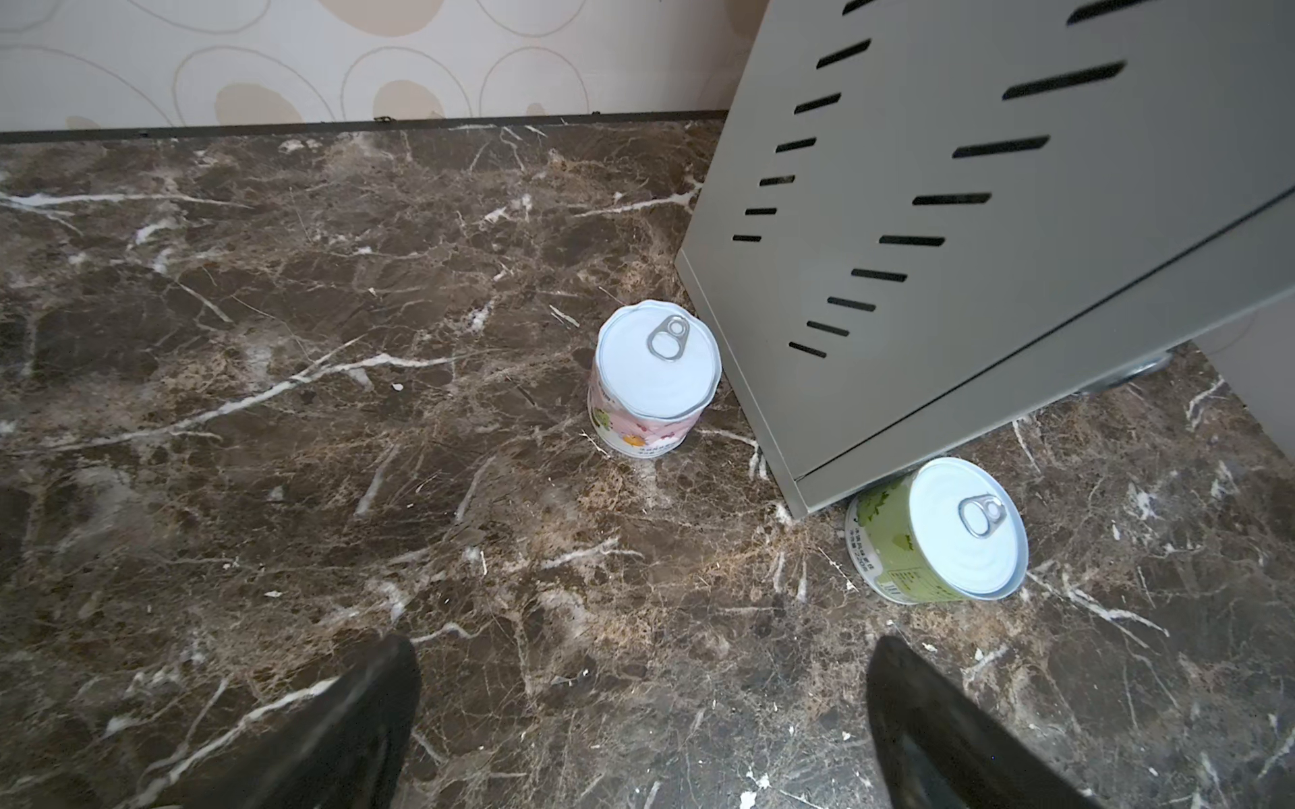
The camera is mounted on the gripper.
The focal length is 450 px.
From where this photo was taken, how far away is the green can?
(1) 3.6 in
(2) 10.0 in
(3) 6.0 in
2
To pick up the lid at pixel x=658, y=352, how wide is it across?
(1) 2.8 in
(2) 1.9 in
1
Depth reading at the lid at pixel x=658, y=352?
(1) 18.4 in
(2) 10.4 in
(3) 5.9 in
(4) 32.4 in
2
